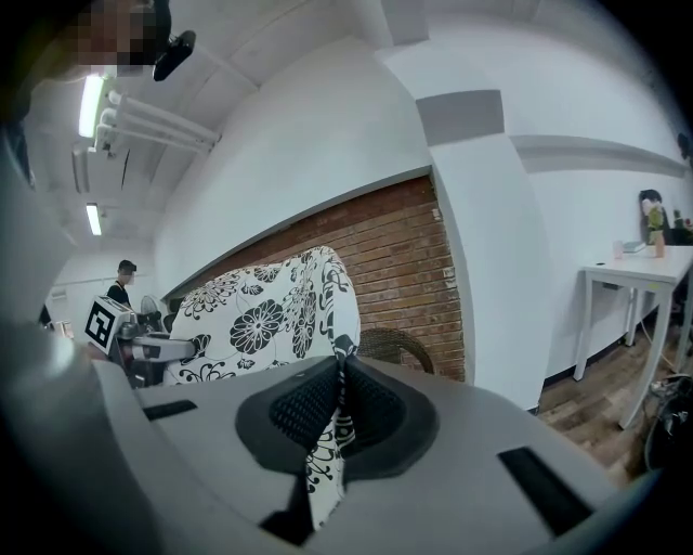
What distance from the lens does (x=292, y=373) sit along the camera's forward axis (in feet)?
0.253

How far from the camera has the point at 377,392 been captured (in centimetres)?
7.1

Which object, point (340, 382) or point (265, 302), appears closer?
point (340, 382)

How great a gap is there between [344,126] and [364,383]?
0.465m

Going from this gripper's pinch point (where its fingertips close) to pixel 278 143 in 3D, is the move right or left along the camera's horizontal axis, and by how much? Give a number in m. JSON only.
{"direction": "left", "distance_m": 0.177}

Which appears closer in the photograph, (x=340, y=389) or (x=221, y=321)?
(x=340, y=389)

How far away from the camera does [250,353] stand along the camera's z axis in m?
0.207

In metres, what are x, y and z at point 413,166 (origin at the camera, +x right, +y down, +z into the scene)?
(0.149, -0.247, 0.315)

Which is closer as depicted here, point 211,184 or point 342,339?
point 342,339

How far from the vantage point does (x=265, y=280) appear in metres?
0.259

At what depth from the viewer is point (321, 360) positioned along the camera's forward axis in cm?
9.7

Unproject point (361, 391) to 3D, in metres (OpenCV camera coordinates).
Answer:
(0.008, 0.067, 0.083)

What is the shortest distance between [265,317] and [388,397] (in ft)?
0.717

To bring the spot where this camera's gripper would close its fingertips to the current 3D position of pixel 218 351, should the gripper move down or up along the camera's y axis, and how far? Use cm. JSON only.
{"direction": "down", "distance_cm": 6.3}

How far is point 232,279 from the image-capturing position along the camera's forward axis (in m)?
0.257

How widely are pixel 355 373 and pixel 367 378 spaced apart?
1.2 centimetres

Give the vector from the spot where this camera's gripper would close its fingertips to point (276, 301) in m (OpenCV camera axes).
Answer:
(-0.101, -0.013, 0.131)

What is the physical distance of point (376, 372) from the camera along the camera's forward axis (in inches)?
3.26

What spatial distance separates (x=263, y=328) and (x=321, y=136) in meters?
0.436

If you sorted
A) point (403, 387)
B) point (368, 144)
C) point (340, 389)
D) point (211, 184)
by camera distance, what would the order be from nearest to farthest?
point (403, 387), point (340, 389), point (368, 144), point (211, 184)

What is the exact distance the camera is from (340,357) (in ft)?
0.338

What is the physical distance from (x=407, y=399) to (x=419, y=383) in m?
0.016

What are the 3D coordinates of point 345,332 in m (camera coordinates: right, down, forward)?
(-0.001, 0.040, 0.112)

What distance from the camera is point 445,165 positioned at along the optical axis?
0.935 feet

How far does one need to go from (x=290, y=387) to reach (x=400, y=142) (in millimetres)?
442

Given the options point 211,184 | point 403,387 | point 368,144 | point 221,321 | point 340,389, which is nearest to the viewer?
point 403,387

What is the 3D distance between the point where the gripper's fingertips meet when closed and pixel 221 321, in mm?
225
